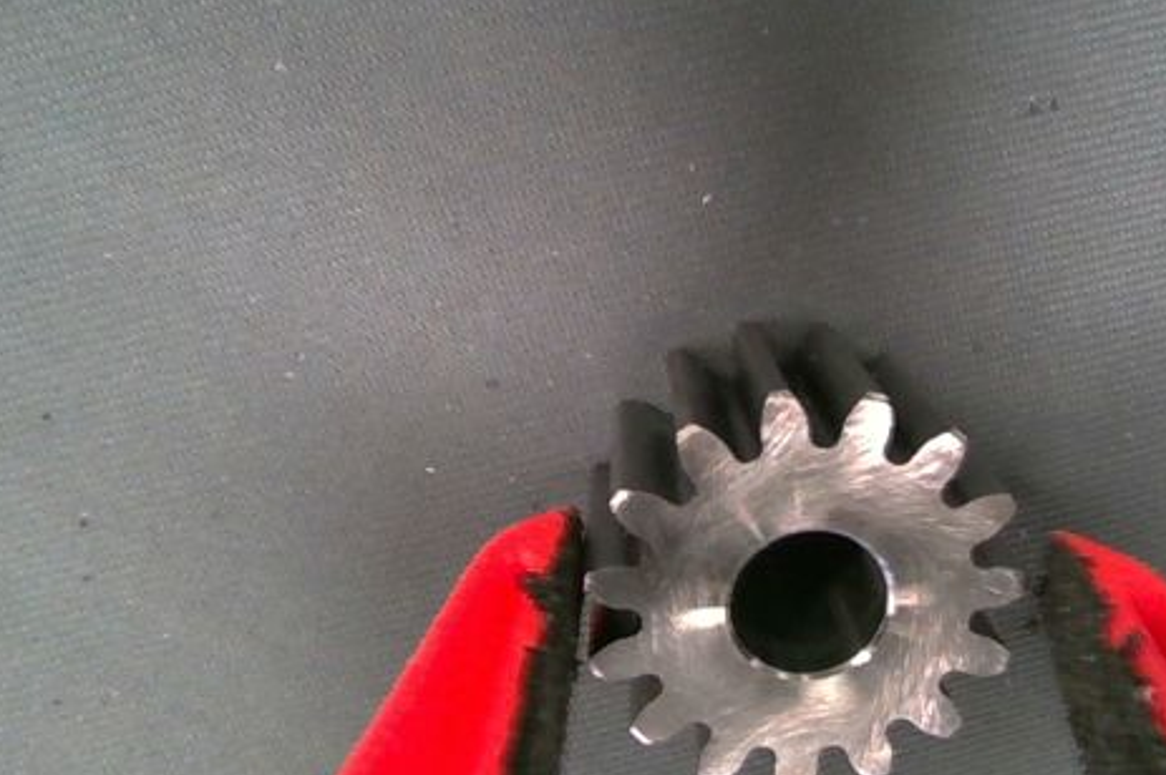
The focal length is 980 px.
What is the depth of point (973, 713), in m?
0.123
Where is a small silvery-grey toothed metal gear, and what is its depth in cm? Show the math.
Location: (804, 590)
Edge pixels: (664, 739), (896, 438)
Apparent size = √((896 − 664)² + (739 − 438)²) = 380 px
Actual size ≈ 3.5 cm
Distance from the camera = focal length × actual size / apparent size = 980 × 3.5 / 380 = 9.0 cm
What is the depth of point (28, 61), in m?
0.095
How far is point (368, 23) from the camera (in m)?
0.097
